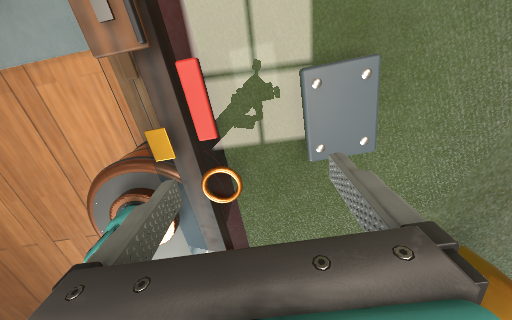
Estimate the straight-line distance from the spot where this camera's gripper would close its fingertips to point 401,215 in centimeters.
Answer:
9.3

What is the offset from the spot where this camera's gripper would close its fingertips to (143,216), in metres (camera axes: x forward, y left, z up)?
(-0.038, 0.060, -0.018)

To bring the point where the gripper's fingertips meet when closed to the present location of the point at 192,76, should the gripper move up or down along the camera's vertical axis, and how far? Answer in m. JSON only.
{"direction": "up", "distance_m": 0.143}

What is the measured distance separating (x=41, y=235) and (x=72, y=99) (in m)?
1.108

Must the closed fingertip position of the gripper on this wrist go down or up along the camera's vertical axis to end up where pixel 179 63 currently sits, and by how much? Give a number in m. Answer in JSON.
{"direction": "up", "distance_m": 0.159}

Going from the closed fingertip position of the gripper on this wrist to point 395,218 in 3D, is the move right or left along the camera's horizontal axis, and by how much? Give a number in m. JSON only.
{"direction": "right", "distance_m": 0.056}

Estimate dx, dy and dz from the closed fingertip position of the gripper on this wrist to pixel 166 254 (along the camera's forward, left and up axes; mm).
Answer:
(794, 408, -420)

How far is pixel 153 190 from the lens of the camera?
797 mm

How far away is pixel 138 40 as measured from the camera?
287 mm

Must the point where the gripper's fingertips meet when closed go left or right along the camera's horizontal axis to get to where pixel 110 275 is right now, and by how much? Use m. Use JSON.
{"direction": "left", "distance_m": 0.042}

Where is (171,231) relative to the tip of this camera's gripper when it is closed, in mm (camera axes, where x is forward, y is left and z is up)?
(671, 335, -272)

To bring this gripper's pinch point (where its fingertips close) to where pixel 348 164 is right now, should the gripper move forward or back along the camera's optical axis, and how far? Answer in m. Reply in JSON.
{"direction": "back", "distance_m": 0.028}

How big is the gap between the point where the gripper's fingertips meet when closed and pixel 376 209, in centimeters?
8.5

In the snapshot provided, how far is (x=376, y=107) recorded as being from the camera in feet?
1.101

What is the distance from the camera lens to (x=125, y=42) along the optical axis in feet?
0.986

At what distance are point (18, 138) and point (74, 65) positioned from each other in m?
0.599

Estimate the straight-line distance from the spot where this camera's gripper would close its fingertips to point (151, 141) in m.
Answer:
0.288

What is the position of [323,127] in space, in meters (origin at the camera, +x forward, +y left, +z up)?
(0.349, -0.114, 0.055)

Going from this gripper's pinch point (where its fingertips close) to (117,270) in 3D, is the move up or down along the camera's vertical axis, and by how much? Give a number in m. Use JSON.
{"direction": "down", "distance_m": 0.021}

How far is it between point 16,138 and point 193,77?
1.552 m
